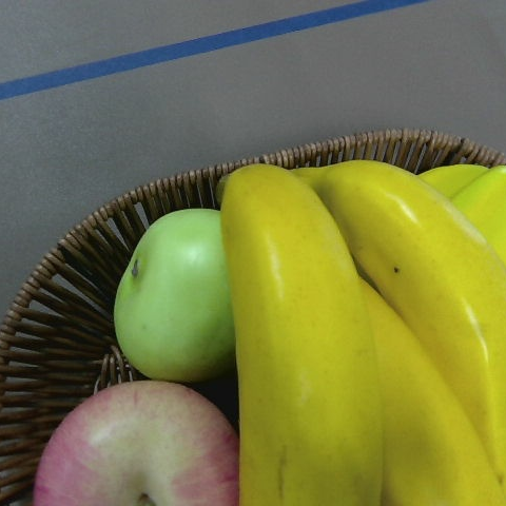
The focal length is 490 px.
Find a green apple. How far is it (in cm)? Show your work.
Pixel: (173, 313)
Edges: (161, 217), (180, 380)
Apparent span = √((180 − 161)² + (380 − 217)²) = 164 px
Actual span ≈ 6.5 cm
Distance = focal length × actual span / apparent span = 490 × 6.5 / 164 = 19.4 cm
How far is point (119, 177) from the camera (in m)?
0.269
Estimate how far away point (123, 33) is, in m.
0.288
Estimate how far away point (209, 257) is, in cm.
18.1
